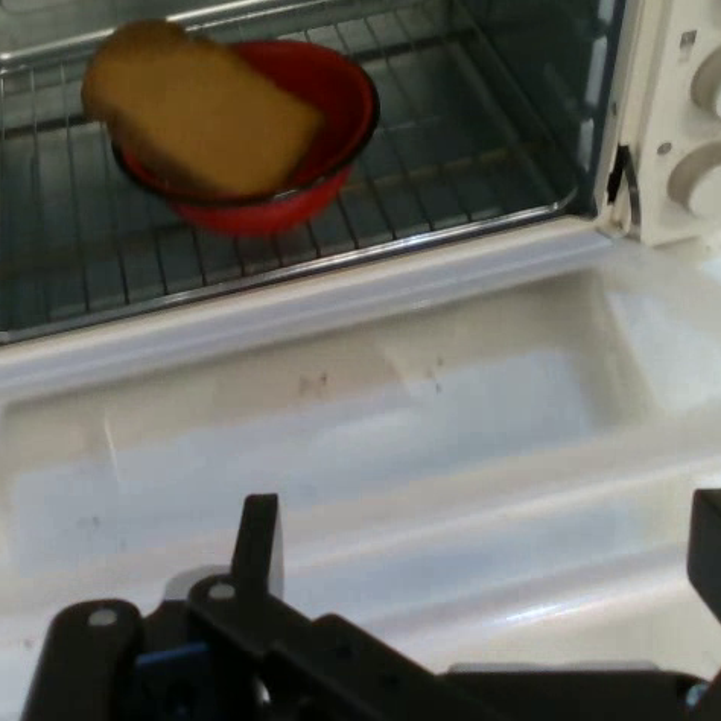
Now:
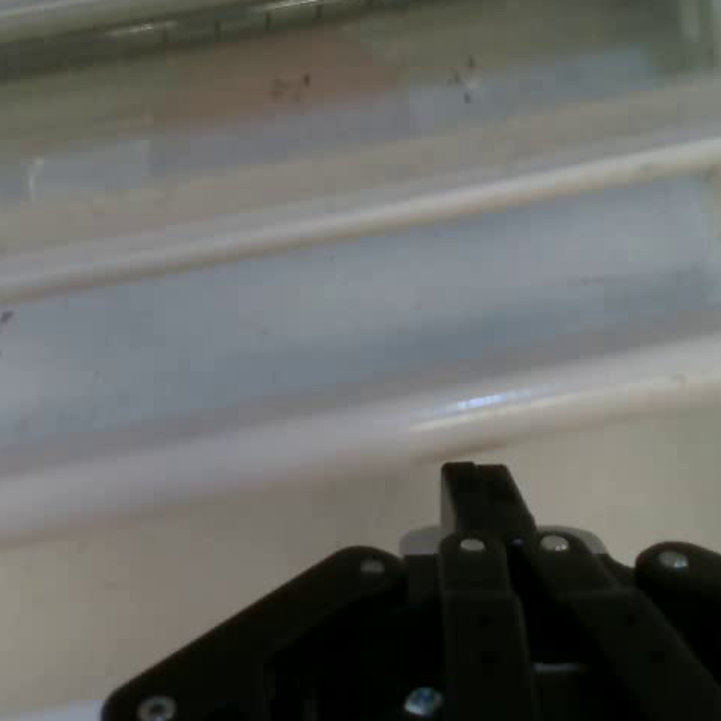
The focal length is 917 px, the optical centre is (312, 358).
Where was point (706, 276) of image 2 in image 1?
[612, 518]
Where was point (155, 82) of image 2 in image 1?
[217, 385]
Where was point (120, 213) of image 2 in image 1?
[197, 486]
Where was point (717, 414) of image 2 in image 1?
[622, 623]
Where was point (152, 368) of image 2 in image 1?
hidden
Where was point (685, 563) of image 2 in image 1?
on the gripper
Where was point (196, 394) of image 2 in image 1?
hidden
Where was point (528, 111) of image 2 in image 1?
[482, 397]
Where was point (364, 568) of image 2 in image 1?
on the gripper
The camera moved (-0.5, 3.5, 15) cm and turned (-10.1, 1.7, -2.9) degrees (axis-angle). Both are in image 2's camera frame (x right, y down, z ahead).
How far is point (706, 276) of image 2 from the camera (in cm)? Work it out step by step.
Match in image 1: (612, 518)
Lens distortion: small
Without the rotation = (612, 518) rotated by (10.1, -1.7, 2.9) degrees = (573, 368)
Disparity in x = 573 − 706 = -133 px
Pixels from centre = 573 − 312 = 261 px
Depth = (focal length × move right − pixels from centre × move ahead) ÷ disparity = (917 × (-0.5) − 261 × 15) ÷ (-133) = (-458.5 − 3915) ÷ (-133) = -4373.5 ÷ (-133) = 32.9 cm
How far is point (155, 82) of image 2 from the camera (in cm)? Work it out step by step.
Match in image 1: (217, 385)
Lens distortion: small
Without the rotation = (217, 385) rotated by (10.1, -1.7, 2.9) degrees = (191, 217)
Disparity in y = 217 − 82 = 135 px
Pixels from centre = 217 − 358 = -141 px
Depth = (focal length × move down − pixels from centre × move ahead) ÷ disparity = (917 × 3.5 − (-141) × 15) ÷ 135 = (3209.5 − (-2115)) ÷ 135 = 5324.5 ÷ 135 = 39.4 cm
